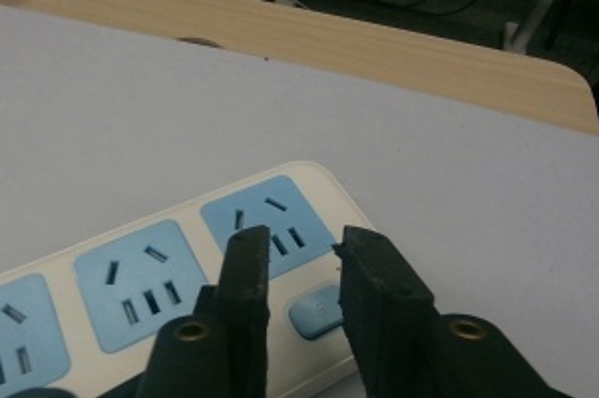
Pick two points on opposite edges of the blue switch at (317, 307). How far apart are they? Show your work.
Real size ≈ 1.2 cm
Edges: (310, 292), (328, 332)
Apparent size = sqrt((328 - 310)^2 + (332 - 292)^2) = 44 px
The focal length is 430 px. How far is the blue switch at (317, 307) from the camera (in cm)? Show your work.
Depth = focal length * real size / apparent size = 430 * 1.2 / 44 = 11.7 cm
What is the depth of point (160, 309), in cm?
12.2
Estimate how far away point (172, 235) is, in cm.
13.6
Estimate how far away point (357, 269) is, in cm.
8.6
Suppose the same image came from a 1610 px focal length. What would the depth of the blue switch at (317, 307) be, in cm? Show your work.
Depth = focal length * real size / apparent size = 1610 * 1.2 / 44 = 43.9 cm
